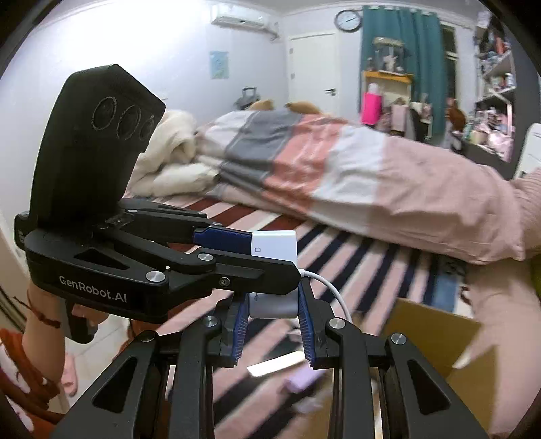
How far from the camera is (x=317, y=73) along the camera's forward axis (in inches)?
94.35

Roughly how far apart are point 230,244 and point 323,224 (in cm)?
49.1

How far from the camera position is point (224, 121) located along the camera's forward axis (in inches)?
28.79

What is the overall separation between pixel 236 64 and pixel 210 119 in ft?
2.85

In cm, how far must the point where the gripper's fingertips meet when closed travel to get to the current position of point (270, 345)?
23.1

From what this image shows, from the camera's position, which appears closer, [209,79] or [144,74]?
[144,74]

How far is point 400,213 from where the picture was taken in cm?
40.8

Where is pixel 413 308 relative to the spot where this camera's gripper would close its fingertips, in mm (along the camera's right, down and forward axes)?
(145, 43, 35)

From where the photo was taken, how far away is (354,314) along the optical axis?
33.8cm

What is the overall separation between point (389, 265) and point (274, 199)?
36.3 centimetres

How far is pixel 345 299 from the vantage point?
36.9 centimetres

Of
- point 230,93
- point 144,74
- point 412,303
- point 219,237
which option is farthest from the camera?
point 230,93

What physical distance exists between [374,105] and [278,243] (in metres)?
2.59

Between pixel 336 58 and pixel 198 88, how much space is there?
1948 millimetres

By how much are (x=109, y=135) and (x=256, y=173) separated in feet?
1.90

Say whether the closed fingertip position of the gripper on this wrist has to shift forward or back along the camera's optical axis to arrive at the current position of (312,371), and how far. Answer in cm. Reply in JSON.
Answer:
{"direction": "forward", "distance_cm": 10.0}

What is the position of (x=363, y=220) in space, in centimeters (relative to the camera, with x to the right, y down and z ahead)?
(23.1, -2.6, 47.4)

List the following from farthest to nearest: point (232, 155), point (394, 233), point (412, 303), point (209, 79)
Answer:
point (209, 79) > point (232, 155) > point (394, 233) > point (412, 303)

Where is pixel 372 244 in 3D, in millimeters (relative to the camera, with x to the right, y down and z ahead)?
(270, 38, 500)

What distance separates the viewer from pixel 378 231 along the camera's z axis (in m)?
0.46

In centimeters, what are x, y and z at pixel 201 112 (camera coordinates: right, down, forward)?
(-80.3, -138.3, 207.6)

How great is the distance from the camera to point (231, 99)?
2255mm

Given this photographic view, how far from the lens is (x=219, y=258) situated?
0.08 meters

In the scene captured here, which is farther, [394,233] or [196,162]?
[196,162]

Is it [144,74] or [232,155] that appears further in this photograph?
[144,74]

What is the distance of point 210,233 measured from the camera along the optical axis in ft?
0.39

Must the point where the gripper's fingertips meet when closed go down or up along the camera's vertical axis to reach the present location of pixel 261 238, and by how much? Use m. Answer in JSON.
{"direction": "up", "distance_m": 0.032}
